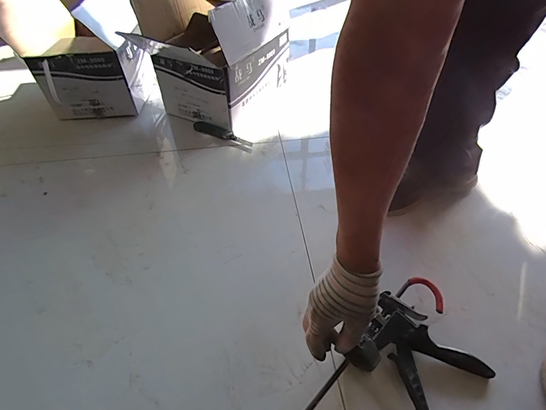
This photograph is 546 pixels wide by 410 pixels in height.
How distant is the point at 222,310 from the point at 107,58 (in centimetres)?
76.1

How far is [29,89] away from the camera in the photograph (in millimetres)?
1162

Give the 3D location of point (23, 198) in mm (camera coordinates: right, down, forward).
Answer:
(-591, -17, 772)

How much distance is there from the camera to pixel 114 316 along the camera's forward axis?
55.3 cm

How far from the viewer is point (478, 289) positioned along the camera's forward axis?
1.911ft

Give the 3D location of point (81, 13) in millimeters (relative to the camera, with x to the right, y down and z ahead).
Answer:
(-508, -508, 851)

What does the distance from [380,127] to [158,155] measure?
0.702 metres

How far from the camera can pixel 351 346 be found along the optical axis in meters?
0.430

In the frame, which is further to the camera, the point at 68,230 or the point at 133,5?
the point at 133,5

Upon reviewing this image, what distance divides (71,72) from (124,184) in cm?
37.7

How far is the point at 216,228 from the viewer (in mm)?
688

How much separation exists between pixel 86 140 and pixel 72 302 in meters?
0.491

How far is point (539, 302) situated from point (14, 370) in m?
0.843

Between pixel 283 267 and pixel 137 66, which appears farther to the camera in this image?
pixel 137 66

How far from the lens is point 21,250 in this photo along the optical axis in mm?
645

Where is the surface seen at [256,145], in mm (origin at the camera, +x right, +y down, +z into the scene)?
(-44, -160, 878)

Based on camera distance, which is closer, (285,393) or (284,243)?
(285,393)

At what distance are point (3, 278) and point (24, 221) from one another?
0.543ft

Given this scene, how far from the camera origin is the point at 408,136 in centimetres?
31.6

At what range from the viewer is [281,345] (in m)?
0.519

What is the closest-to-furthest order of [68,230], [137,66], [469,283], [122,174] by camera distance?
[469,283], [68,230], [122,174], [137,66]

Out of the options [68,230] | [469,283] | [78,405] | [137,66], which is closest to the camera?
[78,405]

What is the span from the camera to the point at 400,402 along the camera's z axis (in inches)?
17.95
